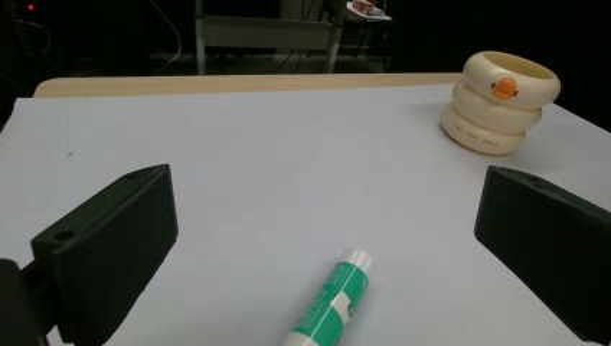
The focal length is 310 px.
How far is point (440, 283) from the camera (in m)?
0.234
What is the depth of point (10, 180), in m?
0.241
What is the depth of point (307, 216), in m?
0.264
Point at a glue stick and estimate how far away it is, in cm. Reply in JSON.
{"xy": [332, 299], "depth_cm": 18.4}
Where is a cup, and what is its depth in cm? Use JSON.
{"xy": [500, 101], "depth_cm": 34.2}
